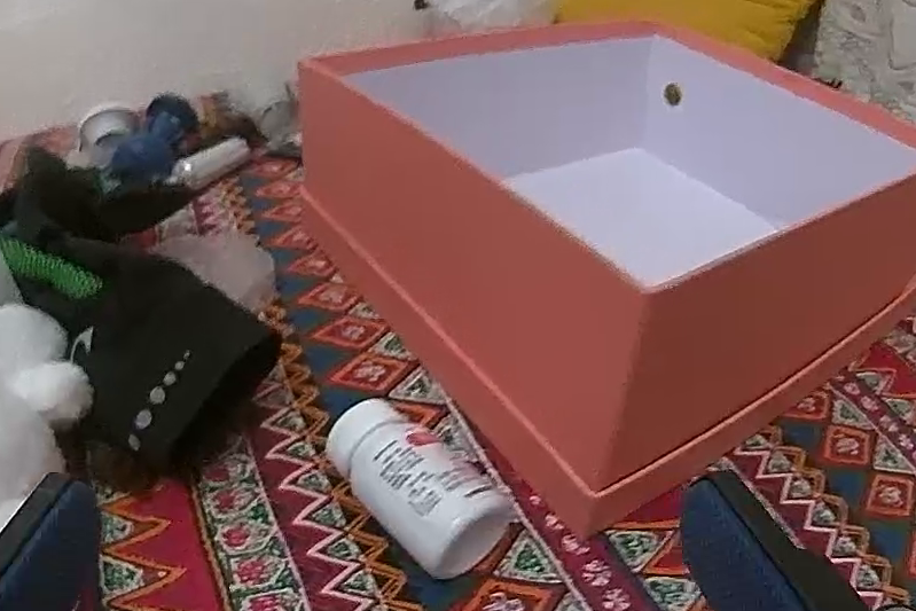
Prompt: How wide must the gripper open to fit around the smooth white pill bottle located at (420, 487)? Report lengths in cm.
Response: 4.5cm.

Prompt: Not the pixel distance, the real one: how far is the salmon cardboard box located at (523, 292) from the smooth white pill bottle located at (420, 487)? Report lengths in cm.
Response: 9.1cm.

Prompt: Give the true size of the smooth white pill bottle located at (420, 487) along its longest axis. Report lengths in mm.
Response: 91mm.

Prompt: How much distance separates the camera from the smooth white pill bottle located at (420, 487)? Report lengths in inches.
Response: 10.9in.

